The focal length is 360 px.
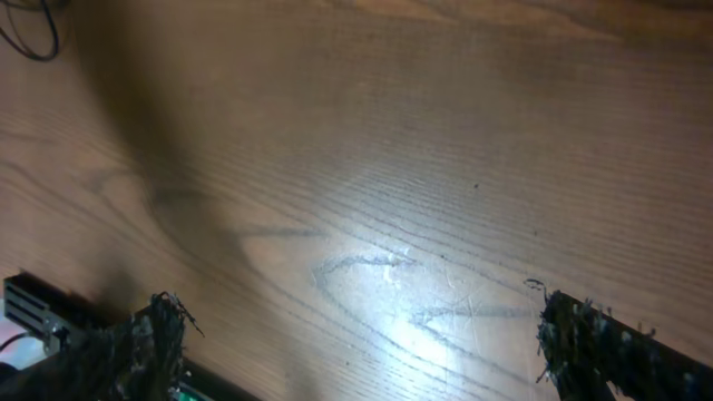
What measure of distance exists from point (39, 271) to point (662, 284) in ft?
2.22

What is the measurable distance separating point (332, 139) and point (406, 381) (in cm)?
21.4

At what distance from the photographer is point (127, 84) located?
374 millimetres

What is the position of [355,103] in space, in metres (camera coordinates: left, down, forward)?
(-0.002, -0.076, 0.287)

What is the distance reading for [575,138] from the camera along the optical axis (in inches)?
9.26

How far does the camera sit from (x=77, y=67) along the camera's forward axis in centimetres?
39.9

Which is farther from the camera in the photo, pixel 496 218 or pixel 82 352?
pixel 496 218

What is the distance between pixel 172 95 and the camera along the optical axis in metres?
0.35

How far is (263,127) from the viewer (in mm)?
322

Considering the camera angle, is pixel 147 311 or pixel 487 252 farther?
pixel 487 252

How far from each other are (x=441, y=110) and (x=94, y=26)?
1.240 ft

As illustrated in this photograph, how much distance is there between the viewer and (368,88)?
11.08 inches

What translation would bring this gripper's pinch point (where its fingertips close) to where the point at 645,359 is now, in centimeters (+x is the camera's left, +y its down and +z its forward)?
(-5.1, -0.7, -3.3)

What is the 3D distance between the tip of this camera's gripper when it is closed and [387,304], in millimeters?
217

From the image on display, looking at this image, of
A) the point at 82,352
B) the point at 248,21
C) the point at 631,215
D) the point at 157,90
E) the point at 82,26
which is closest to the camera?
the point at 82,352

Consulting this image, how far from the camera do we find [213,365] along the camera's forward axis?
39.0cm

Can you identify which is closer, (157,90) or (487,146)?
(487,146)

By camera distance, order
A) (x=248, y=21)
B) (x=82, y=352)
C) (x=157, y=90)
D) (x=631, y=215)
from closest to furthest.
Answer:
(x=82, y=352) → (x=631, y=215) → (x=248, y=21) → (x=157, y=90)

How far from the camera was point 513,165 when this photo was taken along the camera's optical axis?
25.1 centimetres

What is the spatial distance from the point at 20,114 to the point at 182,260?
0.30 metres

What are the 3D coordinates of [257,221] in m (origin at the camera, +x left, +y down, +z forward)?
(0.089, 0.021, 0.339)

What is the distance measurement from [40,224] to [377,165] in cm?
46.8

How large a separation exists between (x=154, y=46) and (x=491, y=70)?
0.32 m

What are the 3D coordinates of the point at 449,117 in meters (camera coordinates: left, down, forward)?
(-0.070, -0.059, 0.262)

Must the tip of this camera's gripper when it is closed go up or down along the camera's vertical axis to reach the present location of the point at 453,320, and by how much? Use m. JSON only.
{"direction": "down", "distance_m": 0.061}

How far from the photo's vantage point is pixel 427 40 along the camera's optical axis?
0.26 meters

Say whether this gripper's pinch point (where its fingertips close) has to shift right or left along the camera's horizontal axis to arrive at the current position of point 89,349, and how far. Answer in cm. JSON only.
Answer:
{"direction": "left", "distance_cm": 4.9}
